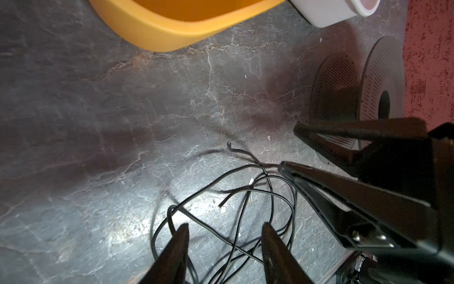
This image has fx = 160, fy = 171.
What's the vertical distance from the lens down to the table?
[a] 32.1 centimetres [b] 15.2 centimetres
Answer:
b
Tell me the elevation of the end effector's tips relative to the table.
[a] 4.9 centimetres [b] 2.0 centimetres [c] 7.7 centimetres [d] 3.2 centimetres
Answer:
c
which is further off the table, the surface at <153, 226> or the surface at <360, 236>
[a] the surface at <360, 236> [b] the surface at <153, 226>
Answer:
a
